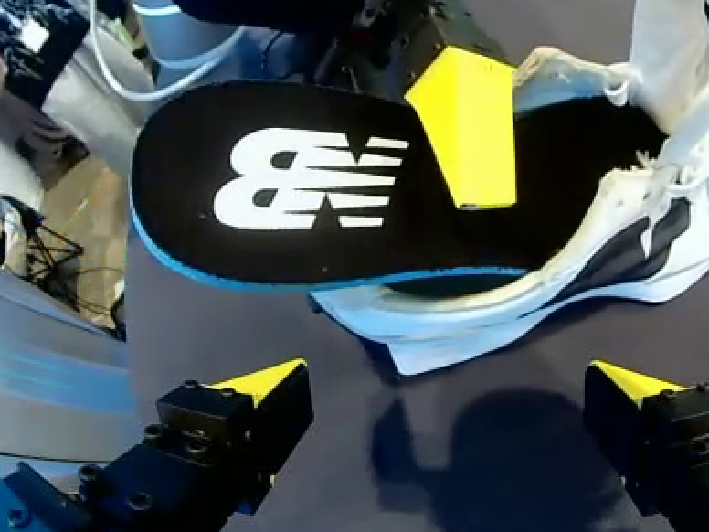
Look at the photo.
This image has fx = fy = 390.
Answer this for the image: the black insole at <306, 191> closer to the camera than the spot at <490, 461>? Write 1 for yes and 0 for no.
1
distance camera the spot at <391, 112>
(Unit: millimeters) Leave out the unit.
108
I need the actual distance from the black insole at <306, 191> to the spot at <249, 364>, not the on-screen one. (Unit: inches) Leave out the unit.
7.8
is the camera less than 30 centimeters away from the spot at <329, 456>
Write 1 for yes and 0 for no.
1
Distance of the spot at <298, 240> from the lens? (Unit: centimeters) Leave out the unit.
8.4
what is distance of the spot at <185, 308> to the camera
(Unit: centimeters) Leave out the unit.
29.2
